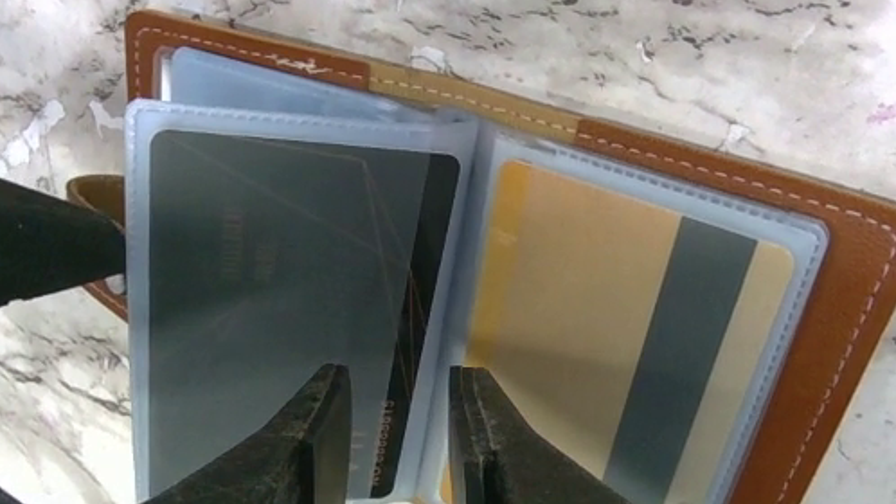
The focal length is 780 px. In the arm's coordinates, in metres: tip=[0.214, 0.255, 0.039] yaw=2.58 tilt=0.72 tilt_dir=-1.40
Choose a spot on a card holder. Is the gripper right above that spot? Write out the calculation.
Card holder: at (842, 270)
Where the gripper would land: (433, 357)
Offset right in the picture ≈ 0.070 m
Offset up in the picture ≈ 0.028 m
Picture right, in the arm's axes = (cos(yaw), sin(yaw)) = (cos(2.58), sin(2.58)) = (-0.846, 0.533)
Picture up, in the arm's axes = (-sin(yaw), cos(yaw)) = (-0.533, -0.846)
Move = offset right × picture right + offset up × picture up = 0.070 × (-0.846, 0.533) + 0.028 × (-0.533, -0.846) = (-0.074, 0.014) m
Goal = tip + move = (0.214, 0.255) + (-0.074, 0.014) = (0.140, 0.269) m
Distance to move = √((-0.074)² + 0.014²) = 0.075 m
Lined up (within 0.02 m)? 0.075 ≥ 0.02, so no
